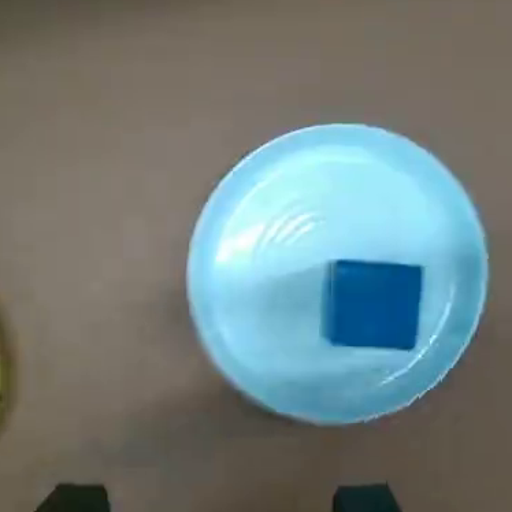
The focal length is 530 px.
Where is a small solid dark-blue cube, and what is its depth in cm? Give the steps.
Pixel: (371, 297)
Edge pixels: (325, 301), (419, 307)
Apparent size = √((419 - 325)² + (307 - 301)²) = 94 px
Actual size ≈ 5.3 cm
Distance = focal length × actual size / apparent size = 530 × 5.3 / 94 = 29.9 cm
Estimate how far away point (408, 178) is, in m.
0.34
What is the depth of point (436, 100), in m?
0.34
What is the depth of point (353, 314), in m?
0.30
